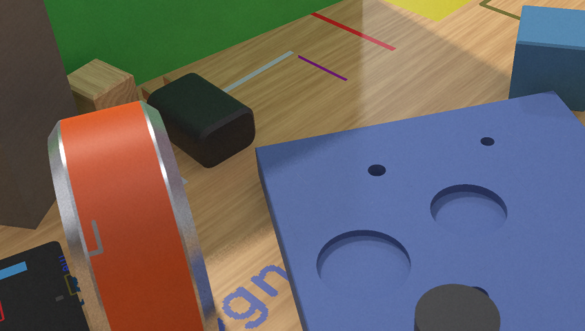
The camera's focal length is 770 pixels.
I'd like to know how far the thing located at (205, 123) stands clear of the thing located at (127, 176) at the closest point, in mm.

40 millimeters.

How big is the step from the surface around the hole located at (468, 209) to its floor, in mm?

4 millimeters.

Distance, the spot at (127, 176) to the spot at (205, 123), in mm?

117 millimeters.

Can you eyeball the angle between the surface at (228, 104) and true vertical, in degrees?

89 deg.

